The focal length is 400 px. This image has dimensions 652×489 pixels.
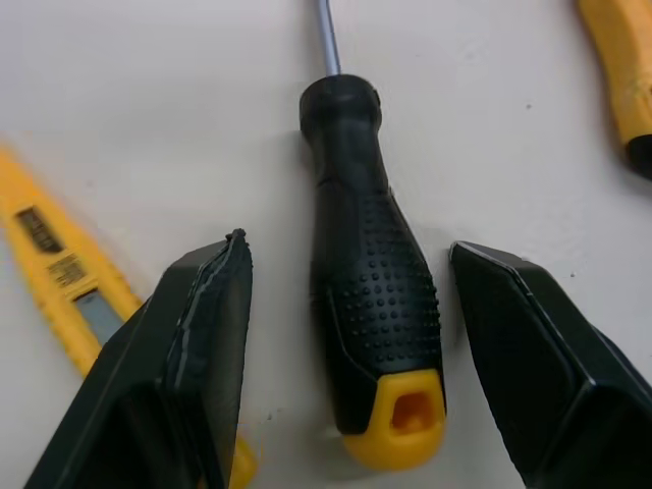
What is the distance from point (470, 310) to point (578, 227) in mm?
46

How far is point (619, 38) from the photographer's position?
117 mm

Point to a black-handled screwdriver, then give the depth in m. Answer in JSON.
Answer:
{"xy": [375, 306], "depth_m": 0.079}

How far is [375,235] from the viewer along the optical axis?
0.085m

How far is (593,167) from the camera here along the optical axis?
0.379 ft

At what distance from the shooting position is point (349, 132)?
95 millimetres

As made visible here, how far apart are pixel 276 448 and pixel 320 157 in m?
0.067

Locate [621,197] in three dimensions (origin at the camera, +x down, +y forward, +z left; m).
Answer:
(-0.013, 0.113, -0.085)

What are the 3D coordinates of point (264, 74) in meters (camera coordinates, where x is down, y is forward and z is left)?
(-0.047, 0.112, 0.018)

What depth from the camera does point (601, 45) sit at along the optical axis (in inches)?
4.83

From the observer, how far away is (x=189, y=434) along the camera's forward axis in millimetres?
57

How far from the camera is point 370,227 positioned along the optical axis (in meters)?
0.086

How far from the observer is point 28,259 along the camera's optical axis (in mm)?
93

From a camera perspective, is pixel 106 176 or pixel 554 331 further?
pixel 106 176

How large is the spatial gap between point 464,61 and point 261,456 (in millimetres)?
122

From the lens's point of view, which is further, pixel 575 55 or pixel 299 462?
pixel 575 55

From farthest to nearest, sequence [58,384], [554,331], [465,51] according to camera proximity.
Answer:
[465,51] → [58,384] → [554,331]

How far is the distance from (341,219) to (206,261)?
0.030 meters
